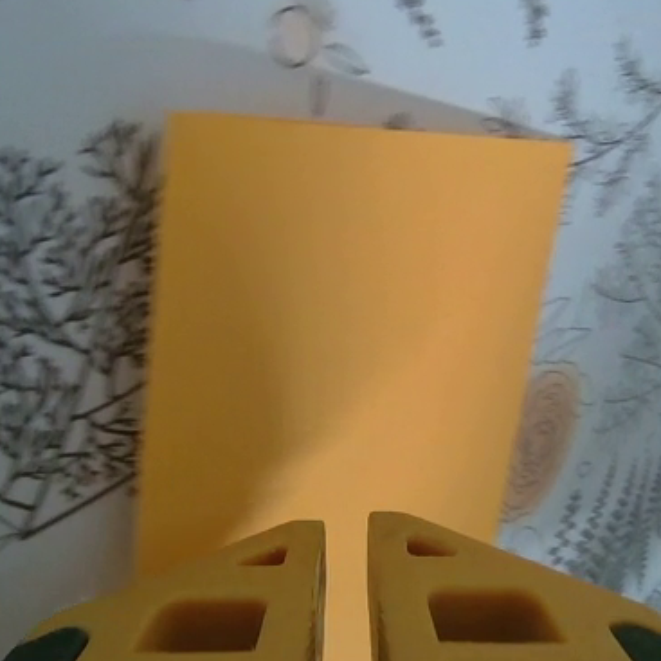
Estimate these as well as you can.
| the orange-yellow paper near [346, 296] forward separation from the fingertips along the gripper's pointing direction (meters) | 0.027 |
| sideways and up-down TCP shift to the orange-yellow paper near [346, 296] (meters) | left by 0.000 / up by 0.024 |
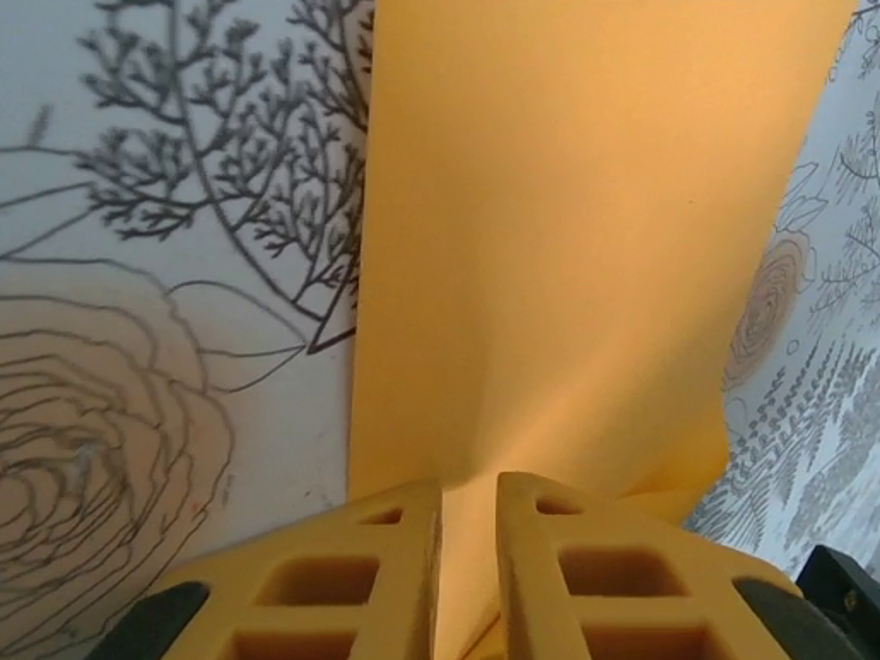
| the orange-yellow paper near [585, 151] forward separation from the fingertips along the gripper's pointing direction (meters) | 0.011 |
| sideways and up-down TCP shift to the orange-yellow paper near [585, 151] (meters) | right by 0.014 / up by 0.048 |
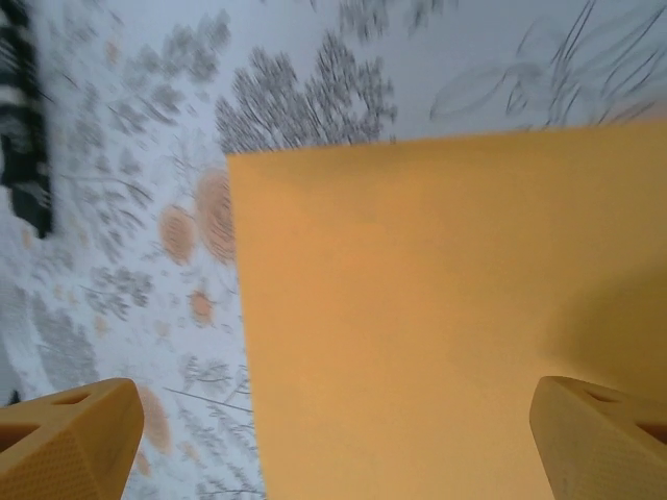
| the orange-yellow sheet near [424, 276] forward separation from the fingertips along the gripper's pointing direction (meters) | 0.037 |
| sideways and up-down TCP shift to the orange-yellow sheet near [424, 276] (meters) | right by 0.026 / up by 0.011 |
